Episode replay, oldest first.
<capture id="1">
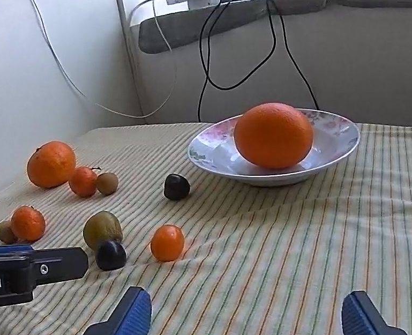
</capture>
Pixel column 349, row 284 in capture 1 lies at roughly 17.8 cm from the camera.
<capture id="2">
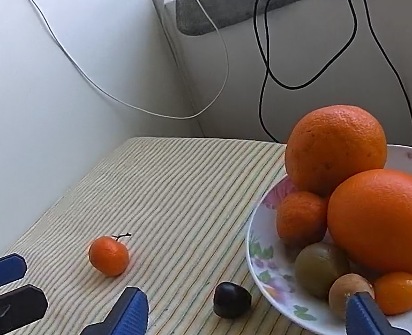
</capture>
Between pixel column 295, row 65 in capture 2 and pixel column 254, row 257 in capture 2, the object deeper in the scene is pixel column 295, row 65 in capture 2.
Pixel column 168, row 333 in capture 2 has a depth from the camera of 21.0 cm.
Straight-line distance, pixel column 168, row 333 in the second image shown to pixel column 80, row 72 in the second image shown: 42.8 cm.
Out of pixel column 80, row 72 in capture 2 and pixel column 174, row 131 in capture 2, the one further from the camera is pixel column 174, row 131 in capture 2.
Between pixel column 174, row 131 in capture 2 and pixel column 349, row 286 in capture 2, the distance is 54.6 cm.
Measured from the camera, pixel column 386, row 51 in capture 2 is 39.5 cm away.
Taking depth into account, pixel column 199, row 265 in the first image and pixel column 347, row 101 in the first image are 48.7 cm apart.
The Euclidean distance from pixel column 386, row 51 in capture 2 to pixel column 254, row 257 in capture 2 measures 36.9 cm.
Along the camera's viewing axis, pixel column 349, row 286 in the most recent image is 14.4 cm out.
